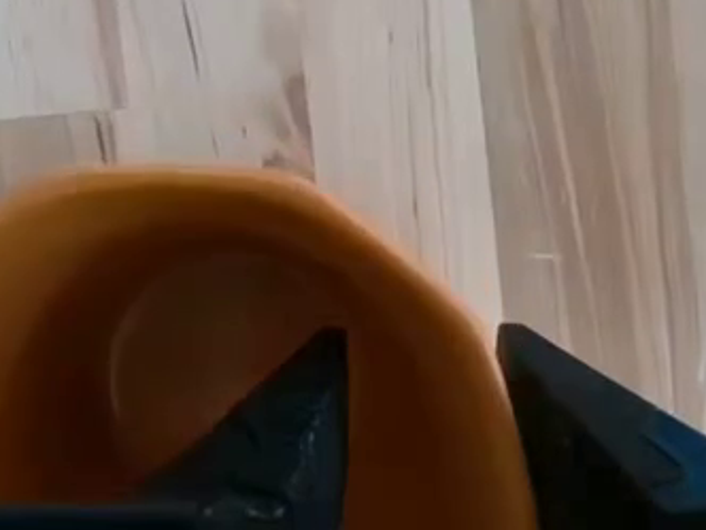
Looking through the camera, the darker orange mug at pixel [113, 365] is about 0.169 m away.
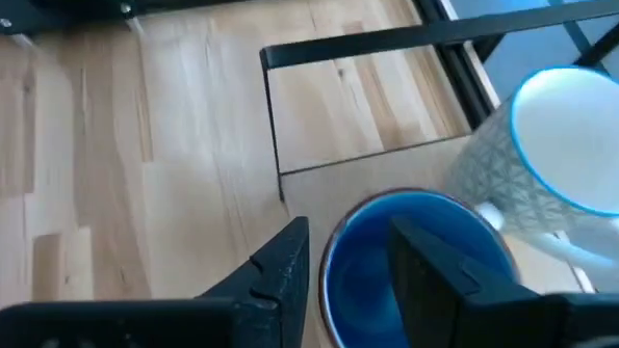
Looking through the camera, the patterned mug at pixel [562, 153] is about 0.179 m away.
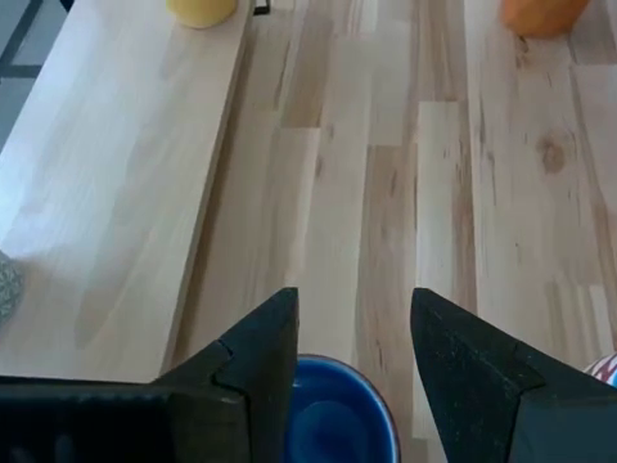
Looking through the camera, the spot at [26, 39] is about 1.801 m away.
